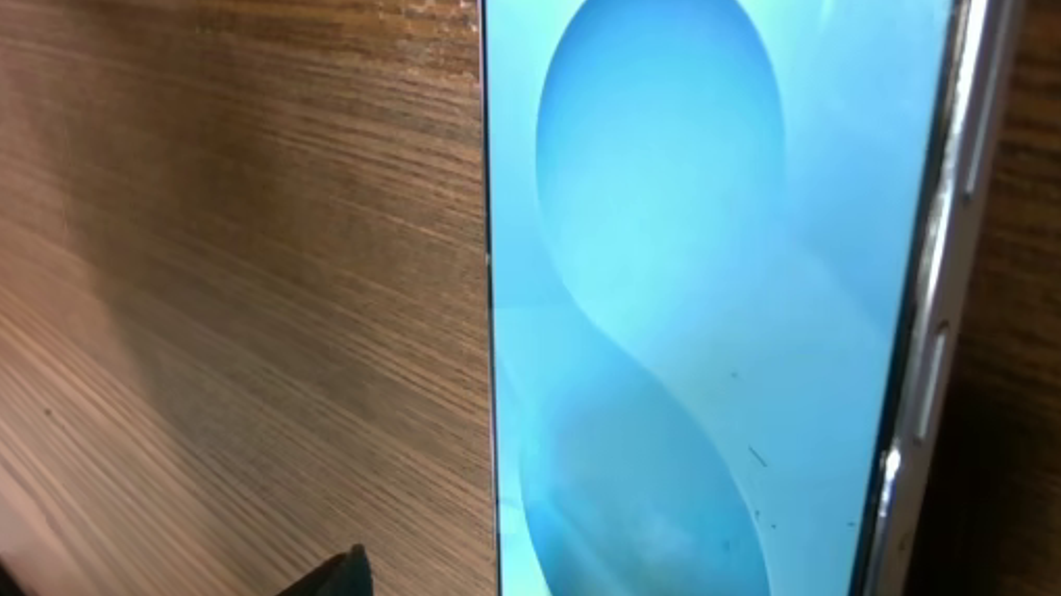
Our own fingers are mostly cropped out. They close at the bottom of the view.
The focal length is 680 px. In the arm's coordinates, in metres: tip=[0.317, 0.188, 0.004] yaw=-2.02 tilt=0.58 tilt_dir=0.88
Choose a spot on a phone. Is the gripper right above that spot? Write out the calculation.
Phone: at (743, 111)
Spot straight below the gripper: (603, 573)
Offset right in the picture ≈ 0.018 m
Offset up in the picture ≈ 0.063 m
Picture right, in the arm's axes = (cos(yaw), sin(yaw)) = (cos(-2.02), sin(-2.02)) = (-0.434, -0.901)
Picture up, in the arm's axes = (-sin(yaw), cos(yaw)) = (0.901, -0.434)
Move = offset right × picture right + offset up × picture up = 0.018 × (-0.434, -0.901) + 0.063 × (0.901, -0.434) = (0.049, -0.044) m
Target = tip + move = (0.317, 0.188) + (0.049, -0.044) = (0.366, 0.144) m
Distance to move = √(0.049² + (-0.044)²) = 0.066 m
Lined up (within 0.02 m)? 0.066 ≥ 0.02, so no
